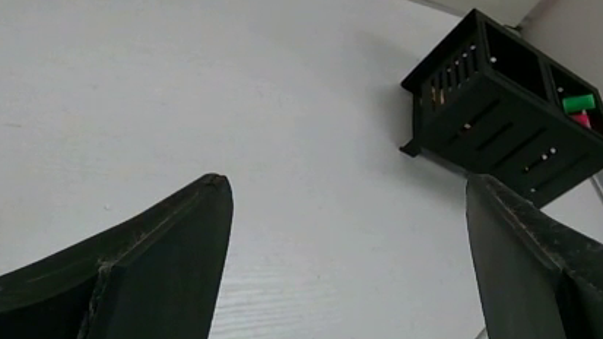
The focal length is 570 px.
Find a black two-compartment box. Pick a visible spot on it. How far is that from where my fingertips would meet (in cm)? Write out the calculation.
Where the fingertips would meet: pixel (346, 186), depth ≈ 14.9 cm
Black two-compartment box: pixel (505, 114), depth ≈ 54.5 cm
Ahead = object depth - fingertip depth = 54.5 - 14.9 = 39.6 cm
Right of the fingertips ≈ 13.6 cm
Down from the fingertips ≈ -2.5 cm
Distance = sqrt(ahead^2 + right^2 + down^2) = sqrt(39.6^2 + 13.6^2 + (-2.5)^2) = 41.9 cm
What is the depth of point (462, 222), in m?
0.580
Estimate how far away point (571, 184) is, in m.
0.610
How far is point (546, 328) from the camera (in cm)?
8.2
